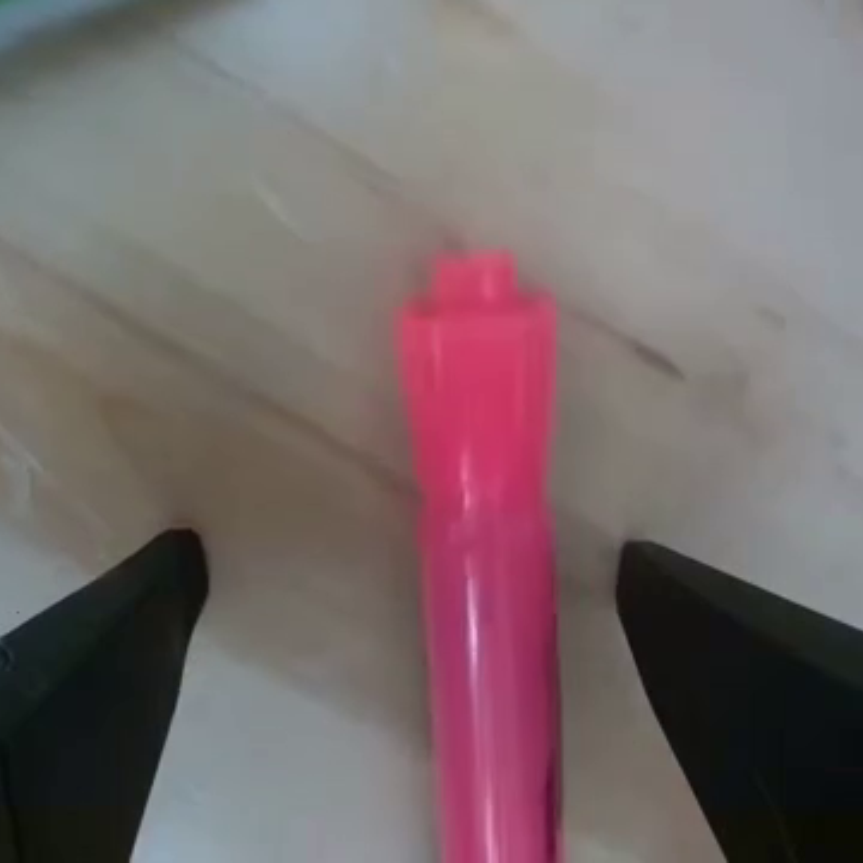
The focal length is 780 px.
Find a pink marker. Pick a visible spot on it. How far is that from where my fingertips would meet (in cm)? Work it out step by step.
Where the fingertips would meet: at (403, 568), depth ≈ 10.9 cm
Pink marker: at (478, 327), depth ≈ 8.1 cm
Forward = object depth − fingertip depth = 8.1 − 10.9 = -2.8 cm
Right of the fingertips ≈ 0.5 cm
Down from the fingertips ≈ -3.0 cm
Distance = √(forward² + right² + down²) = √((-2.8)² + 0.5² + (-3.0)²) = 4.1 cm
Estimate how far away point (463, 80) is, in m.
0.081
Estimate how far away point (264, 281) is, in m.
0.087
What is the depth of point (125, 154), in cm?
8.2
